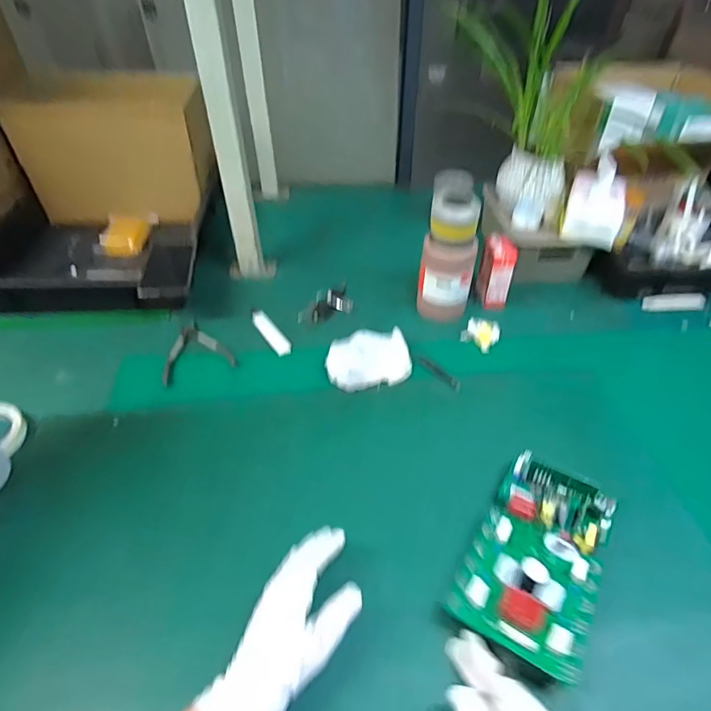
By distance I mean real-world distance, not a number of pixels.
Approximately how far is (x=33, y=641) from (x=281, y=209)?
95.5 cm

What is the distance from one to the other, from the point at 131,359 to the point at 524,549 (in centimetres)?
60.5

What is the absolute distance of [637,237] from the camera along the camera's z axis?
98.7 cm

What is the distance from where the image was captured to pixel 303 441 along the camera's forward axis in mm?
633

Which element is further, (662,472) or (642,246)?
(642,246)

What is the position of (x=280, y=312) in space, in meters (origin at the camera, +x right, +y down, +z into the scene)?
(-0.129, -0.074, 0.823)

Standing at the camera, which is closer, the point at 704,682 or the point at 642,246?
the point at 704,682

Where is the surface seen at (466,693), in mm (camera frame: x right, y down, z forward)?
(94, 284, 373)

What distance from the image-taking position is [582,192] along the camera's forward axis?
0.801 m

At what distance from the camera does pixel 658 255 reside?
35.42 inches

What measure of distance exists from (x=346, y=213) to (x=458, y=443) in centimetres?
77.3

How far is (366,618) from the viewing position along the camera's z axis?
1.527 feet

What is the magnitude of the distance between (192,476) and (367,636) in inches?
11.31

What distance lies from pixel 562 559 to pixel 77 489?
1.838ft

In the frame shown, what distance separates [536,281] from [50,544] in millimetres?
857

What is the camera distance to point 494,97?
1138 mm

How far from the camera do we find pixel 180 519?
1.818 feet

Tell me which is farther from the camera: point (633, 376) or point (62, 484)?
point (633, 376)

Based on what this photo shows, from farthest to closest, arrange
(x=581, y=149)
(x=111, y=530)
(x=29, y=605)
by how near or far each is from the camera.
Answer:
(x=581, y=149) → (x=111, y=530) → (x=29, y=605)

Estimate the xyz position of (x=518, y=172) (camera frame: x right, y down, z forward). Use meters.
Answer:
(0.304, -0.339, 0.864)

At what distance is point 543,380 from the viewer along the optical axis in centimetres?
69.9

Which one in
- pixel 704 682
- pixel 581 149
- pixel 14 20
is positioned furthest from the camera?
pixel 14 20

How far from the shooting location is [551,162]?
2.792 ft
